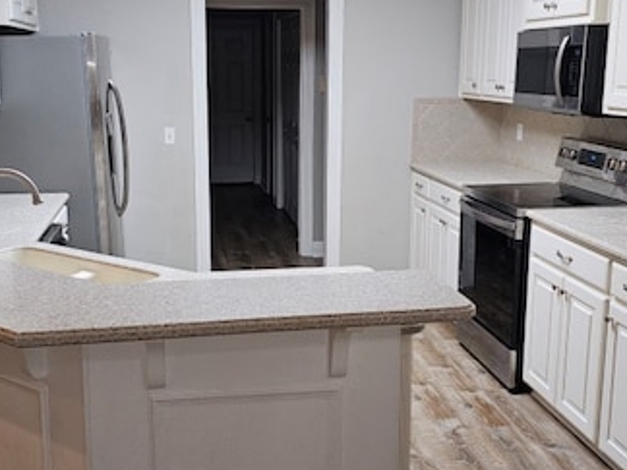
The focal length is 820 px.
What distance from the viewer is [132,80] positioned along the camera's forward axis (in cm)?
493

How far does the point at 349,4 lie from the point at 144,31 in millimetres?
1274

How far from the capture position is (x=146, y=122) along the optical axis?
500cm

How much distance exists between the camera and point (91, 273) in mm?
2593

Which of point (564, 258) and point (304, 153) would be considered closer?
point (564, 258)

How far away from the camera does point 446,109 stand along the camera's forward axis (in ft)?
17.3

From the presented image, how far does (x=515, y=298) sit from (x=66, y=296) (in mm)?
2386

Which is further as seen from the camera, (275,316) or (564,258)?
(564,258)

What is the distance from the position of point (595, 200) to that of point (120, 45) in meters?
2.86

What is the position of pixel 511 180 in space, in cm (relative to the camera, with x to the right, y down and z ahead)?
(110, -30, 453)

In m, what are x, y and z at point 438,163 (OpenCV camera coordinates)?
(0.80, -0.46, 5.26)

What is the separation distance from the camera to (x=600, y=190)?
12.9ft

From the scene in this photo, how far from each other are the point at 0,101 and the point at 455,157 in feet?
9.26

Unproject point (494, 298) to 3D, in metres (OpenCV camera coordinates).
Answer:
(0.87, 0.31, 3.95)

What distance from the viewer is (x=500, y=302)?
389 cm

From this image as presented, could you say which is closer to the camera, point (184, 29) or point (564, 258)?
point (564, 258)

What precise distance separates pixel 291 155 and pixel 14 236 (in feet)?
16.5

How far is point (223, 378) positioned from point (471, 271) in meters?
2.49

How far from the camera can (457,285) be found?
14.6ft

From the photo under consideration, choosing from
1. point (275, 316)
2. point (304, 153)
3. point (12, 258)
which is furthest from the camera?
point (304, 153)

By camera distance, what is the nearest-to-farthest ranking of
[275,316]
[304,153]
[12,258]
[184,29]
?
[275,316], [12,258], [184,29], [304,153]

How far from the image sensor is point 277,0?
259 inches

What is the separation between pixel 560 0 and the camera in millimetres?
3800
